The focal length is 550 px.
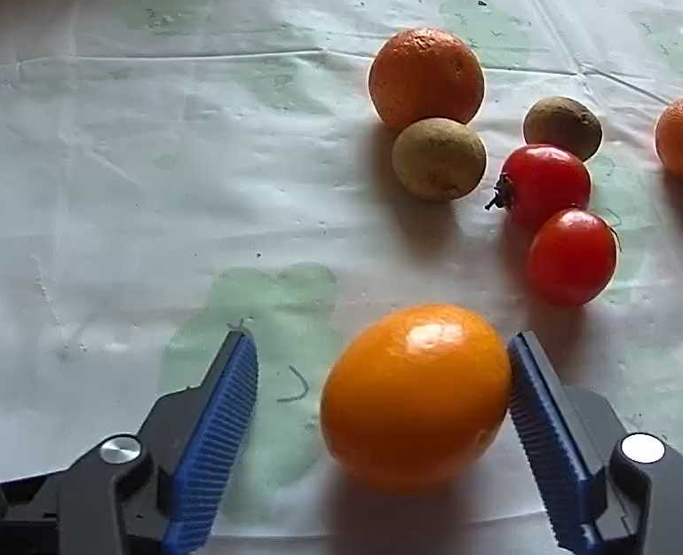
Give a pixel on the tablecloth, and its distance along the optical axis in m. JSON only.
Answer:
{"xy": [117, 159], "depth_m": 0.169}

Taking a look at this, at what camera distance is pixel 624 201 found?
6.96 inches

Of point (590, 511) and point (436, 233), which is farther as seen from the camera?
point (436, 233)

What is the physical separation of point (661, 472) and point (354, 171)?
13.0 cm

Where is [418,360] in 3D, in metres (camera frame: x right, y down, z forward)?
(0.014, 0.016, 0.102)

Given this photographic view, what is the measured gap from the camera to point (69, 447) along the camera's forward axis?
0.386 ft

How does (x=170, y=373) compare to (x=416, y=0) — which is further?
(x=416, y=0)

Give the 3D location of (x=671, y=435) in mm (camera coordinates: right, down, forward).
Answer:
(91, 47, 129)

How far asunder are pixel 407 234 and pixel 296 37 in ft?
0.361

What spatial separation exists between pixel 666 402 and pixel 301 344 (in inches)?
4.11

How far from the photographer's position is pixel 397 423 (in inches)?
3.83

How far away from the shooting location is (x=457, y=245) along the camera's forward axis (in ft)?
0.523

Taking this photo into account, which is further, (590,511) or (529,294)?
(529,294)

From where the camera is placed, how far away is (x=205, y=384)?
0.328ft

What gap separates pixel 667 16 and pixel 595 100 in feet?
0.477

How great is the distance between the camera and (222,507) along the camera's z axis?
0.377ft

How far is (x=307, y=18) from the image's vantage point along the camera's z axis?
0.729 ft

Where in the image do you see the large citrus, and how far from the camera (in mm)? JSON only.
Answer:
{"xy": [416, 396], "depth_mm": 98}

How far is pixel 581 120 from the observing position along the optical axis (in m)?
0.168
